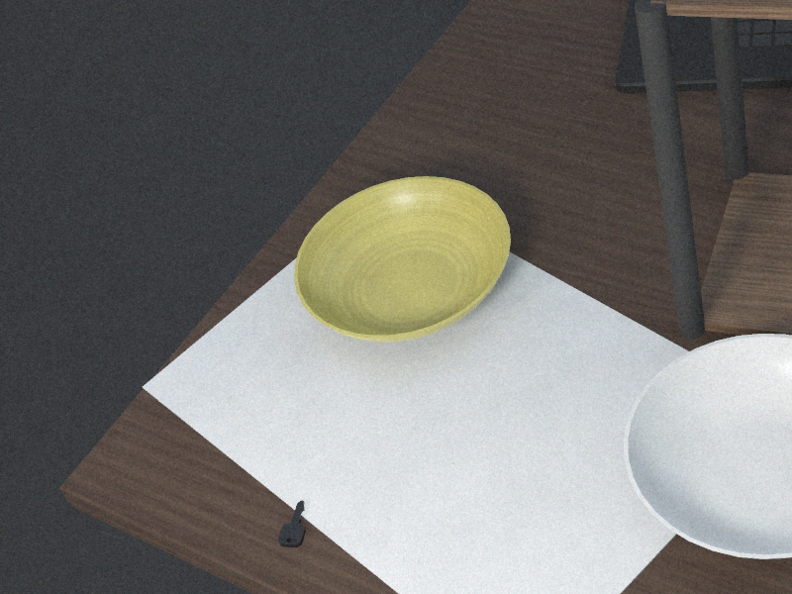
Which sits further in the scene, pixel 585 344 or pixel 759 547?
pixel 585 344

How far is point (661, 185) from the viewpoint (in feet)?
3.250

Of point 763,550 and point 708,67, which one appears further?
point 708,67

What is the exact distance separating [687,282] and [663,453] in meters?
0.128

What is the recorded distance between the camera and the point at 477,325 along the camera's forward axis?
1.156m

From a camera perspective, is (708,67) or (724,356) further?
(708,67)

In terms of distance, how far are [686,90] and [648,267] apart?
8.32 inches

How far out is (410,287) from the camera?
1196 millimetres

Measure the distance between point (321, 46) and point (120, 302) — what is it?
2.229ft

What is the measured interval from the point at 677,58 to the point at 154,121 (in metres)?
1.596

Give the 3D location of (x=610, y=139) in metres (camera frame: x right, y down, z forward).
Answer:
(0.187, -0.138, 1.269)

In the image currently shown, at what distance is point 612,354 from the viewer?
1.104 meters

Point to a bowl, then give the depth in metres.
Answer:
[402,258], 1.221 metres

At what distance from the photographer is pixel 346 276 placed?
1.215 meters

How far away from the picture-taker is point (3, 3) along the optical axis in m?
3.142

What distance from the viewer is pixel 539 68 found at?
1357 millimetres

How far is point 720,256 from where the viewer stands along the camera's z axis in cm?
113.5

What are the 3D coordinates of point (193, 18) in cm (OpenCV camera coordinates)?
(-40.8, -56.1, 293.3)
